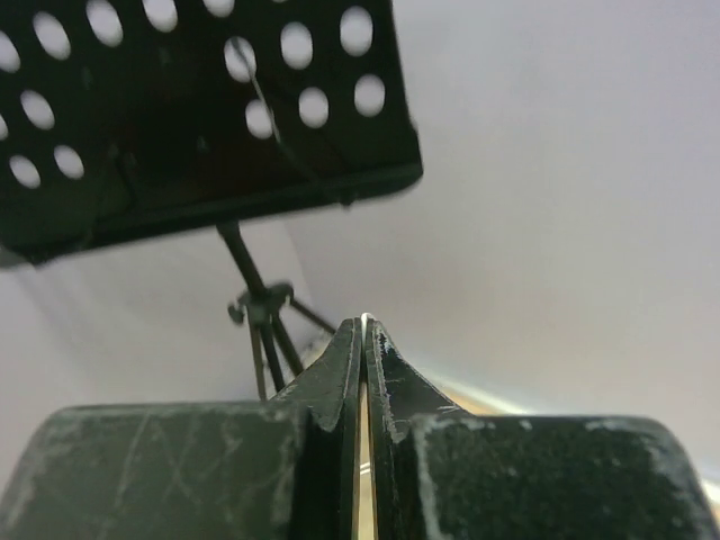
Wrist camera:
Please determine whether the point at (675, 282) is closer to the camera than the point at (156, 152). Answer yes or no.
No.
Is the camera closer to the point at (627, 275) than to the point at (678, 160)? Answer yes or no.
No.
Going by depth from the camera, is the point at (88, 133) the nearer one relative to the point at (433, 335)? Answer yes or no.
Yes.
